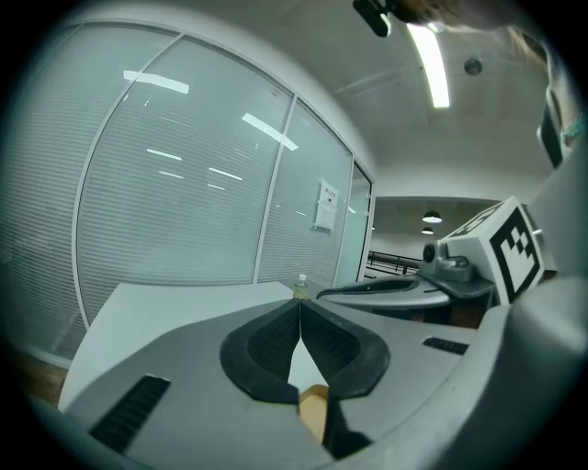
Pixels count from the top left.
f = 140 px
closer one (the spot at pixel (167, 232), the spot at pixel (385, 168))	The spot at pixel (167, 232)
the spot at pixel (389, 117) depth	1.9 metres
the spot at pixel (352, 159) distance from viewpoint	1.7 metres
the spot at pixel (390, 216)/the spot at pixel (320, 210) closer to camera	The spot at pixel (320, 210)
